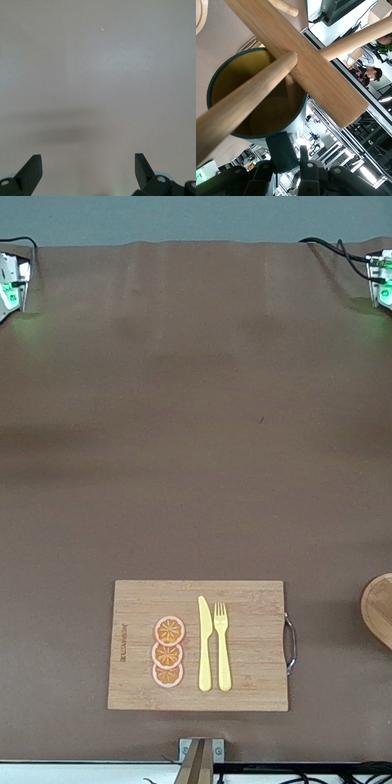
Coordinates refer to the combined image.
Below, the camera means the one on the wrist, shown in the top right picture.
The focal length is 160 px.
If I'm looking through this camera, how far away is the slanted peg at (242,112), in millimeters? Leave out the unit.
63

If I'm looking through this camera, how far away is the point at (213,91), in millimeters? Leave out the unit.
124

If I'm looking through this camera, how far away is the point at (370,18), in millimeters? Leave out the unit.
1052

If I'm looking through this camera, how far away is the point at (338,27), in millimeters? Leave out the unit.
833

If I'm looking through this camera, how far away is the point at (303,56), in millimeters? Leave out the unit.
98

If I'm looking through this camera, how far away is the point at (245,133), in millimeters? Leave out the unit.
152

